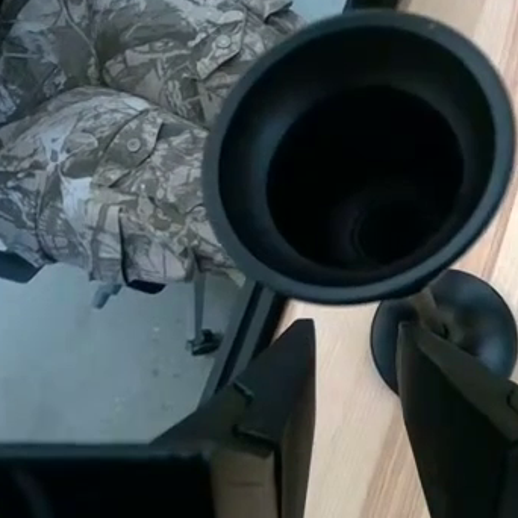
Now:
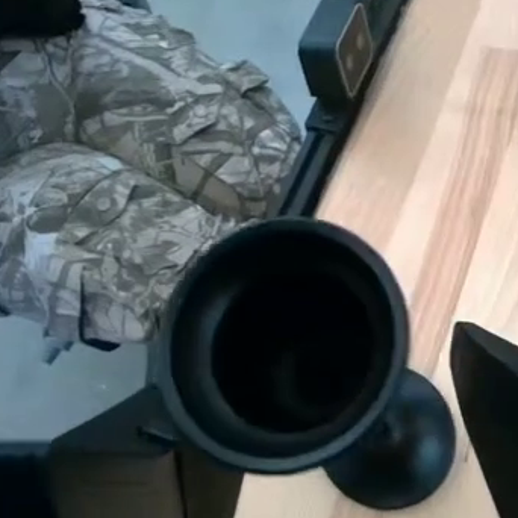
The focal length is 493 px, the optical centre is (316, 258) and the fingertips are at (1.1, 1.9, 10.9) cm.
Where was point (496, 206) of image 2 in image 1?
out of view
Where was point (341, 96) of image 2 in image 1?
out of view
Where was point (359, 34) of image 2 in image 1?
out of view
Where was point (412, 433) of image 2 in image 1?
[473, 336]
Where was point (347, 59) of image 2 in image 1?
out of view
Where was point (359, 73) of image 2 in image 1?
out of view
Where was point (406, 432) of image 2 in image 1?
[467, 335]
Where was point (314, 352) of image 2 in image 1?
[381, 203]
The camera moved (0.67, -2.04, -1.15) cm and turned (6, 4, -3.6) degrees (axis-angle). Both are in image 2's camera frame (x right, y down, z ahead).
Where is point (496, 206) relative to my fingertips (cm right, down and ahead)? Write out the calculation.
Match in image 1: out of view, so can't triangulate
Depth by eye ≈ 28.0 cm
Right of the camera = (x - centre x) × depth / focal length = (496 - 316) × 28.0 / 493 = 10.2 cm
Down from the camera = (y - centre y) × depth / focal length = (206 - 258) × 28.0 / 493 = -3.0 cm
Offset = (right, down, depth) - fingertips = (10.2, -3.0, 28.0) - (1.1, 1.9, 10.9) = (9.1, -4.9, 17.1) cm
Between the fingers? no
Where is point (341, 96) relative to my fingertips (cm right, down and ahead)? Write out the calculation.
Match in image 1: out of view, so can't triangulate
Depth by eye ≈ 30.8 cm
Right of the camera = (x - centre x) × depth / focal length = (341 - 316) × 30.8 / 493 = 1.6 cm
Down from the camera = (y - centre y) × depth / focal length = (96 - 258) × 30.8 / 493 = -10.1 cm
Offset = (right, down, depth) - fingertips = (1.6, -10.1, 30.8) - (1.1, 1.9, 10.9) = (0.5, -12.0, 19.9) cm
Between the fingers? no
